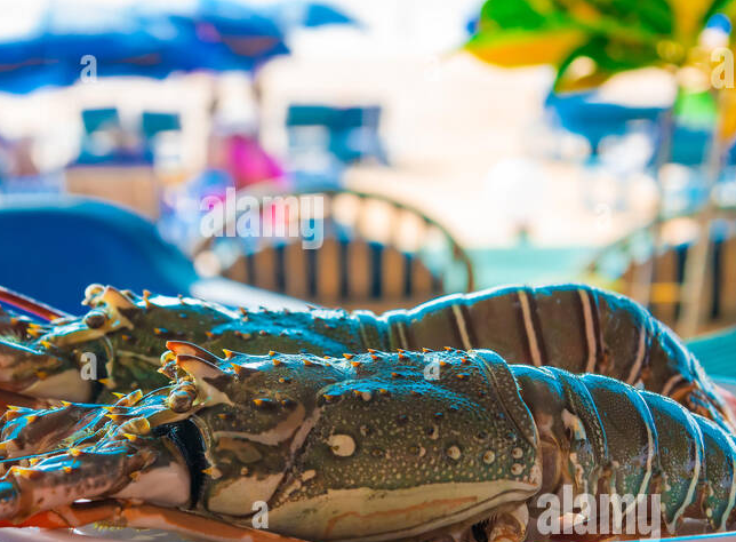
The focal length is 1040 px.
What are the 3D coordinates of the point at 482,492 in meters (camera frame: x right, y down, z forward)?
(0.05, 0.11, 0.51)

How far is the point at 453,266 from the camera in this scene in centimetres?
248

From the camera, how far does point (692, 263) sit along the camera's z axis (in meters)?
2.45

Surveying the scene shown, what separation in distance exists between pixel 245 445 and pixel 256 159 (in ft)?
24.3

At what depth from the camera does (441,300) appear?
2.45ft

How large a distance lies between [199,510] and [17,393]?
174 mm

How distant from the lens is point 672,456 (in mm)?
572

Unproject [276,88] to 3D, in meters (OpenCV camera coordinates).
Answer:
(-1.64, -3.22, 18.26)

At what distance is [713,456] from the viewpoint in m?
0.58

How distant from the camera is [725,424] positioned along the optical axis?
2.30 feet

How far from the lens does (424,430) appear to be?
0.50m

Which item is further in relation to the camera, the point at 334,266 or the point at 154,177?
the point at 154,177

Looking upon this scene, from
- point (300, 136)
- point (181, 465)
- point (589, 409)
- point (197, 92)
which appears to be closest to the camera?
point (181, 465)

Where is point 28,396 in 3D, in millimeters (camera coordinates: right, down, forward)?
(-201, 74, 597)

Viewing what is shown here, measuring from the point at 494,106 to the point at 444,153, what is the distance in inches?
124

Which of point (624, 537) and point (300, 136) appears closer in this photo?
point (624, 537)

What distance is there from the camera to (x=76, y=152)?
10.7m

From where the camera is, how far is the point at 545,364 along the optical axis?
0.75 meters

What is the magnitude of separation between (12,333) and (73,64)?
6054 millimetres

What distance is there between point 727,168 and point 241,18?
5434mm

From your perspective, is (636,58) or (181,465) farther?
(636,58)

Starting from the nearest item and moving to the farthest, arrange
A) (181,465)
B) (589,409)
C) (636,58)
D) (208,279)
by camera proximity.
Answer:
(181,465) < (589,409) < (208,279) < (636,58)

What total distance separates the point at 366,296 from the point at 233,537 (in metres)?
2.00
